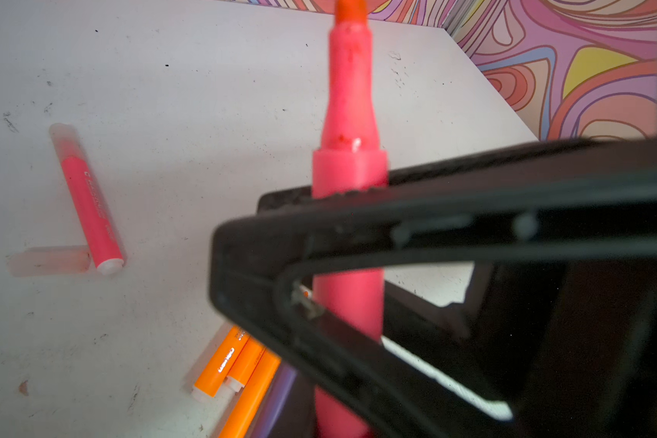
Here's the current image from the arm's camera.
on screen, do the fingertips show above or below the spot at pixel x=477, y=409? above
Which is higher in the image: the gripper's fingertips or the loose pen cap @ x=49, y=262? the loose pen cap @ x=49, y=262
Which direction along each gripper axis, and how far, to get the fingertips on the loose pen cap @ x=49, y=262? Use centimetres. 21.0 cm to the left, 3.1 cm down and 8.9 cm forward
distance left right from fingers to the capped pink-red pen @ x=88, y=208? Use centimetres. 19.6 cm to the left
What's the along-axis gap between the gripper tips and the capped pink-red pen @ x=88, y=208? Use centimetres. 11.8 cm
